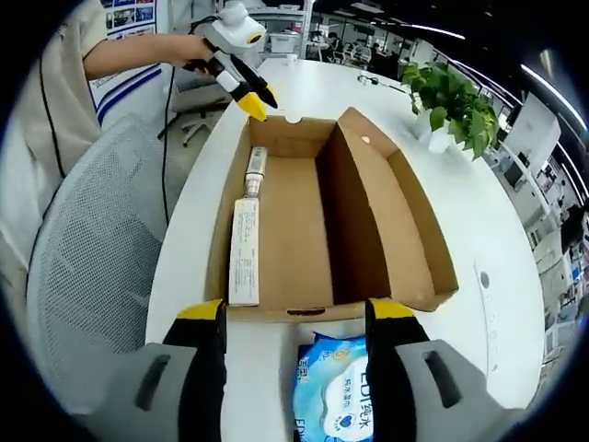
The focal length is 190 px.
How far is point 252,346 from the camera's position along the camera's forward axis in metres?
0.181

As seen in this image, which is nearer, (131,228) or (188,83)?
(131,228)

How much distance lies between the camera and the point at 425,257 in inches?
9.95

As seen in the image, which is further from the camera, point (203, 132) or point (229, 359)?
point (203, 132)

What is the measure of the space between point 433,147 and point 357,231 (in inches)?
20.39

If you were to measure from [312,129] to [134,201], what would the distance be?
1.042 feet

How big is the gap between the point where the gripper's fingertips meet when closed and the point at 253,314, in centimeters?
5.1

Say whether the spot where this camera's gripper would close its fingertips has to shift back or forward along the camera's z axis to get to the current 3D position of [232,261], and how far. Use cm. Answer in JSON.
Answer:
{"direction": "forward", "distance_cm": 4.6}

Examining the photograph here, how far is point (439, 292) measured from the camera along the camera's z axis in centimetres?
21.1

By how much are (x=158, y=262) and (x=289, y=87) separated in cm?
73.0

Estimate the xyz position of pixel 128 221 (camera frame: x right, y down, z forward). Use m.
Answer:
(-0.251, 0.006, 0.212)

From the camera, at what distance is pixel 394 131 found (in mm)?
514

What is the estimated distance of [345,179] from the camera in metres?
0.262

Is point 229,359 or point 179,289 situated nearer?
point 229,359

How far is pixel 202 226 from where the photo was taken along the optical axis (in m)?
0.263

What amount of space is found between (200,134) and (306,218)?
1.899 meters

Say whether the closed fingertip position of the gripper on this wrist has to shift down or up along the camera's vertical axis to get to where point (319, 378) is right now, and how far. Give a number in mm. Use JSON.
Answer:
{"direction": "down", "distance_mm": 98}

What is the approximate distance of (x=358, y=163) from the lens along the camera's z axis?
0.244 m

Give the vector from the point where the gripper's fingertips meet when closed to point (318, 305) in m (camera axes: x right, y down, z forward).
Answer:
(0.017, 0.050, 0.088)

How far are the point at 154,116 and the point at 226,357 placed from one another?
229.2 cm

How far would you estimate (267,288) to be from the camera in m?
0.222

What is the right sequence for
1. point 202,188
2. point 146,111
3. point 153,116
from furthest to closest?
point 153,116 → point 146,111 → point 202,188

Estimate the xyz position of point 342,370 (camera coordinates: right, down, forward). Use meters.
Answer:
(0.046, 0.149, 0.142)

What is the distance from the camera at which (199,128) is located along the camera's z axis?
62.91 inches

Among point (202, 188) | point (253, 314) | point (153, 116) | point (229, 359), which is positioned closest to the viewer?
point (253, 314)

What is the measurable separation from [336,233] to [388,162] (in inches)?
8.62

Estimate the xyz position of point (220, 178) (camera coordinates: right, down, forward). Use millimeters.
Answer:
(-133, -70, 321)
